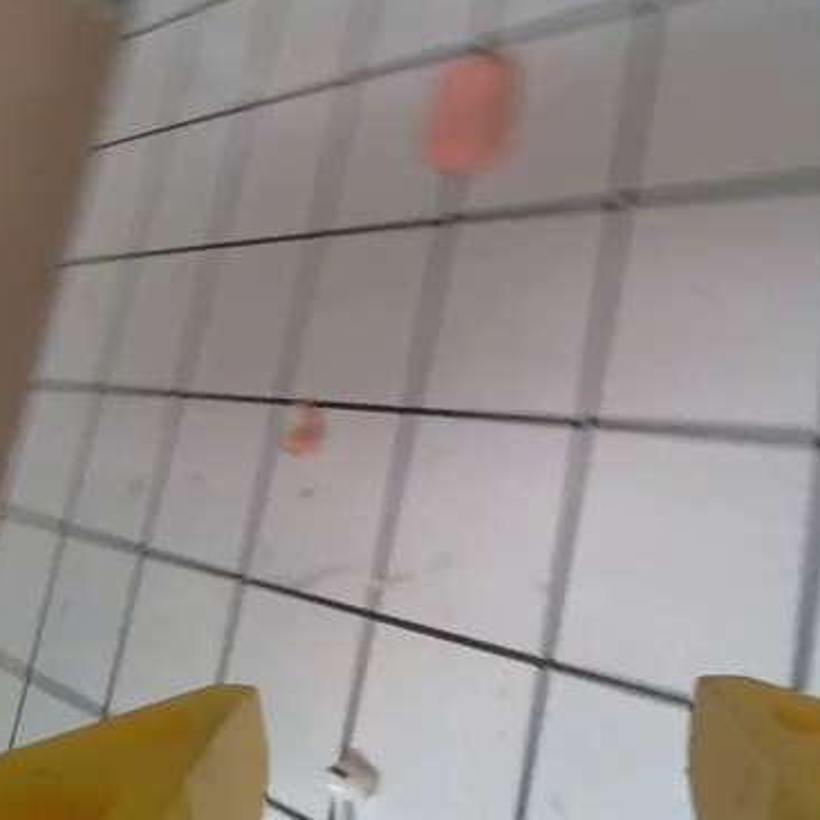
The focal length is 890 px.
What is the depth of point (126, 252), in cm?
65.2
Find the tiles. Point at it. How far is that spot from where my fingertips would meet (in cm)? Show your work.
Where the fingertips would meet: pixel (476, 725), depth ≈ 9.3 cm
Tiles: pixel (704, 525), depth ≈ 33.2 cm
Forward = object depth - fingertip depth = 33.2 - 9.3 = 23.9 cm
Right of the fingertips ≈ 9.1 cm
Down from the fingertips ≈ 1.3 cm
Straight-line distance = √(forward² + right² + down²) = √(23.9² + 9.1² + 1.3²) = 25.6 cm
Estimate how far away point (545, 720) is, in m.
0.353
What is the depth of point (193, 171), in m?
0.621
